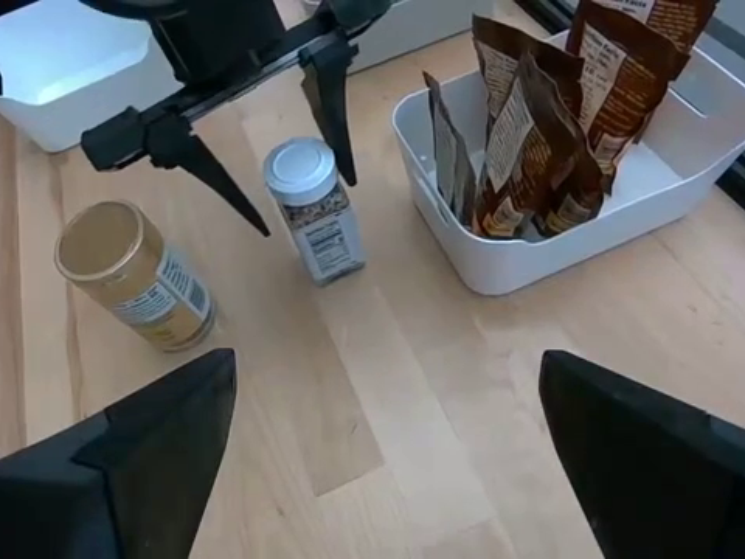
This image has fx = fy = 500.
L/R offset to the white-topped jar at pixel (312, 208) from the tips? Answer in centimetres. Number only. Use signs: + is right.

-2.8

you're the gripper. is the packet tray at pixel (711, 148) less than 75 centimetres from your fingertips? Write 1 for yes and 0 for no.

1

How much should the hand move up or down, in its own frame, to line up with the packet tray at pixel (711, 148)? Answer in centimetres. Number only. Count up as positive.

2.3

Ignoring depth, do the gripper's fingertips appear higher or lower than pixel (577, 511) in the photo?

higher

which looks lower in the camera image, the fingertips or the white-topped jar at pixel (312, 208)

the fingertips

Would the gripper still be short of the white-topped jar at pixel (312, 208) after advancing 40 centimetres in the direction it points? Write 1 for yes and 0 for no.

0

